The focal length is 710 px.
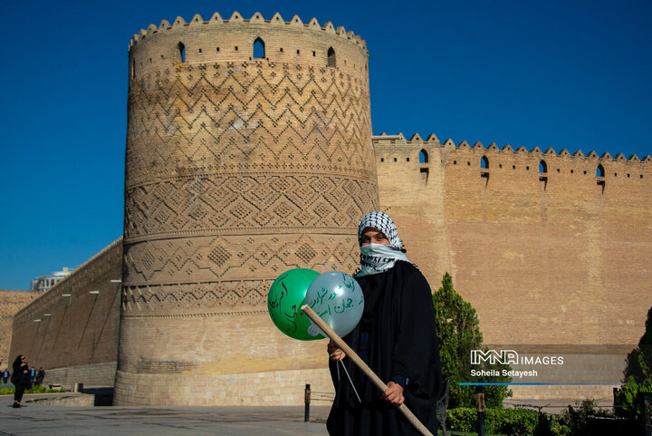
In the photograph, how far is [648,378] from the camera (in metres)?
8.13

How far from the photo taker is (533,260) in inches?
634

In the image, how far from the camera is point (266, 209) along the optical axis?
1119 cm

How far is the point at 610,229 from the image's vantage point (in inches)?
673

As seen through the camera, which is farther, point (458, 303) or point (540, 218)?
point (540, 218)

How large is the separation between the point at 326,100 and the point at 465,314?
4.20 meters

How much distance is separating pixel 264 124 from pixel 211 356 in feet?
12.2

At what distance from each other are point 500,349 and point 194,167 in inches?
314

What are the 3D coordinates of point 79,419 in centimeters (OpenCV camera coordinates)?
(-267, 218, 772)

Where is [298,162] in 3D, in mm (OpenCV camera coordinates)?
(-444, -888, 11453)

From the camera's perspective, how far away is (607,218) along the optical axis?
17.1 metres

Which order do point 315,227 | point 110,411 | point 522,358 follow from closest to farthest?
1. point 110,411
2. point 315,227
3. point 522,358

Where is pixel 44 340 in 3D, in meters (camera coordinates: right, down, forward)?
(-9.93, 4.32, 25.17)

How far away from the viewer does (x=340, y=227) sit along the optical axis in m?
11.6

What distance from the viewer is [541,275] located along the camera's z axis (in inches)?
635

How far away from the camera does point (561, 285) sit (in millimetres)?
16312

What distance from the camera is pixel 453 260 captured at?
50.8 ft

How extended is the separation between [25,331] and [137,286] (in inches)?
776

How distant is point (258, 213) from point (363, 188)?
202 cm

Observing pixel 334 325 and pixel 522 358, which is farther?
pixel 522 358

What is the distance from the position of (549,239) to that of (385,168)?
14.1ft

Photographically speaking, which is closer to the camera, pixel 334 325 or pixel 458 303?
pixel 334 325

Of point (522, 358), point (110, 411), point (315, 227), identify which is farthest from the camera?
point (522, 358)
